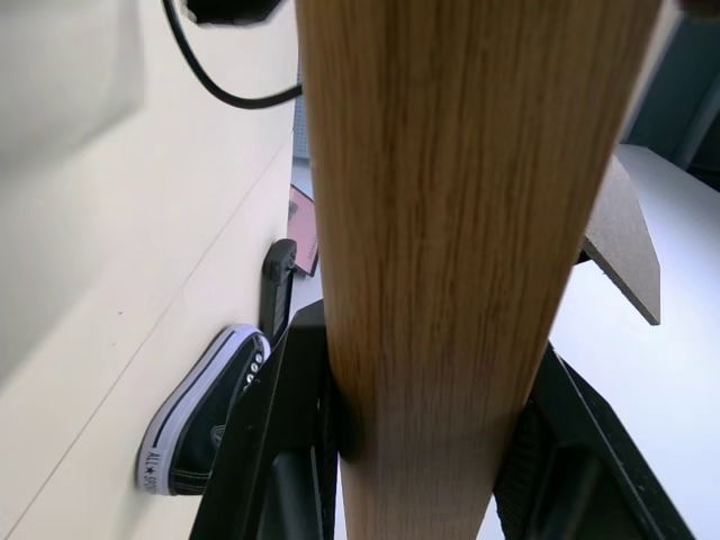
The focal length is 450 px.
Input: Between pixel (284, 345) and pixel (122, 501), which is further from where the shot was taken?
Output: Pixel (122, 501).
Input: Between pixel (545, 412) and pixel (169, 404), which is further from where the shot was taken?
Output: Pixel (169, 404).
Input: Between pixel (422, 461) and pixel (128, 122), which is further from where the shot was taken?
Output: Pixel (128, 122).
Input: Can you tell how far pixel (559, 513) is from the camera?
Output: Roughly 60 mm.
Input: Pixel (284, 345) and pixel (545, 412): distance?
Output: 40 mm or so.
